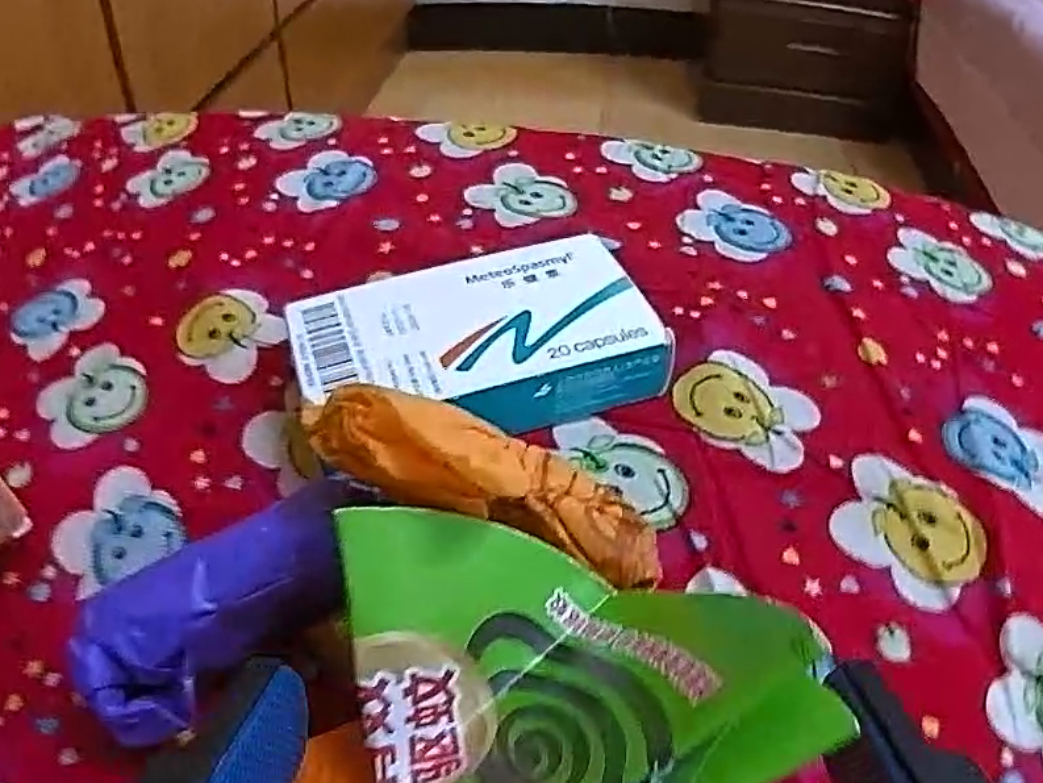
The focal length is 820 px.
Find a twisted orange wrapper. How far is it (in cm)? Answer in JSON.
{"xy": [484, 467], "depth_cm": 13.0}
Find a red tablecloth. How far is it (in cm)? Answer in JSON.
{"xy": [983, 371], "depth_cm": 21.7}
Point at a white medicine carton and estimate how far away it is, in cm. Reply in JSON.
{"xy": [484, 342], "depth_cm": 19.0}
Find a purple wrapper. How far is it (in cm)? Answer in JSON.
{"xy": [199, 607], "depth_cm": 13.2}
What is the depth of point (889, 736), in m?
0.088
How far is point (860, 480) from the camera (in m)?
0.187
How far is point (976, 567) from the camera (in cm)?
17.1
